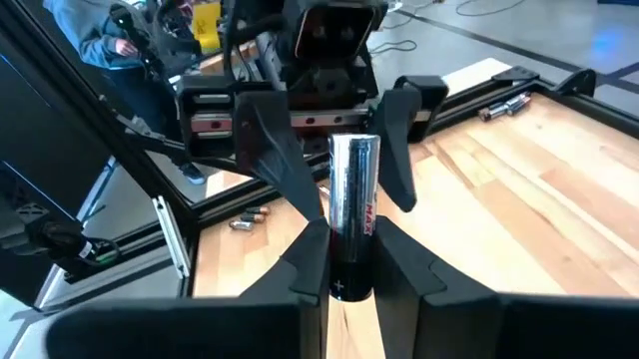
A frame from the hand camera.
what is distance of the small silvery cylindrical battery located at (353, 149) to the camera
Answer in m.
0.088 m
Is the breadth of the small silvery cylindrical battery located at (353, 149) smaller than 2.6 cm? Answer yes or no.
yes
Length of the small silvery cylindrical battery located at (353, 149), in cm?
4.7 cm
